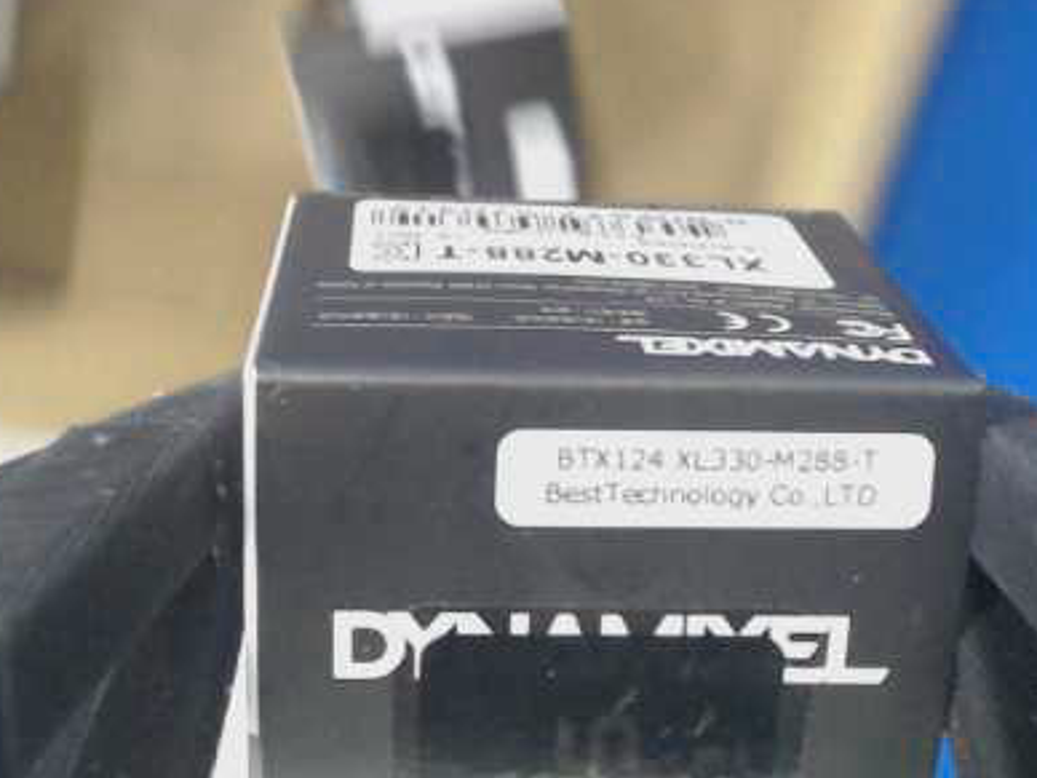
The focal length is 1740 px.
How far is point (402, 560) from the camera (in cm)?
12.6
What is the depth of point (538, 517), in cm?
12.5
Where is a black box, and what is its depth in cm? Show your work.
Position in the image: (613, 479)
Edge pixels: (249, 534), (965, 537)
Size in pixels = sqrt((965 - 249)^2 + (537 - 534)^2) = 716 px
True size ≈ 5.3 cm
Distance = focal length * true size / size in pixels = 1740 * 5.3 / 716 = 12.9 cm
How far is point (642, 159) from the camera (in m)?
0.36
